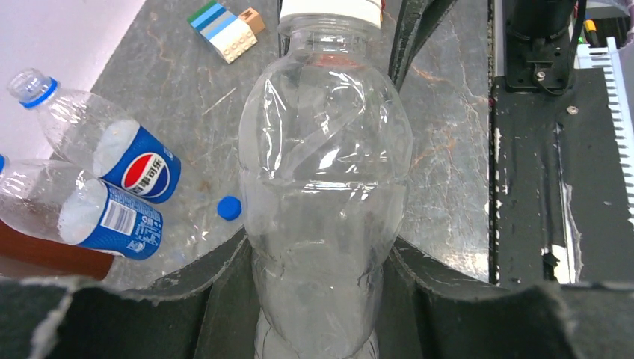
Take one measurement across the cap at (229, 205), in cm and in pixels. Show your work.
True size ≈ 3.1 cm
Endpoints: (229, 196), (229, 220)
Size in the image = 220 - 196 = 24 px
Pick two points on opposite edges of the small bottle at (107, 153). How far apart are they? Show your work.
True size ≈ 6.5 cm
Endpoints: (95, 176), (129, 116)
Size in the image = √((129 - 95)² + (176 - 116)²) = 69 px
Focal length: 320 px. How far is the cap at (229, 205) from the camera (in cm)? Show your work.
Distance = focal length × true size / size in the image = 320 × 3.1 / 24 = 41.3 cm
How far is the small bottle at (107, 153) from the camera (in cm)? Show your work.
Distance = focal length × true size / size in the image = 320 × 6.5 / 69 = 30.1 cm
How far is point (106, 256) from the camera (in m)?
0.424
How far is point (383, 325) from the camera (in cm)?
10.2
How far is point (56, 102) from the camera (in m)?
0.258
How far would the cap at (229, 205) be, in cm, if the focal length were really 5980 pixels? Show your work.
Distance = focal length × true size / size in the image = 5980 × 3.1 / 24 = 772.4 cm
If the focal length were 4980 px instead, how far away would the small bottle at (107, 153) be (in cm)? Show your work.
Distance = focal length × true size / size in the image = 4980 × 6.5 / 69 = 469.1 cm
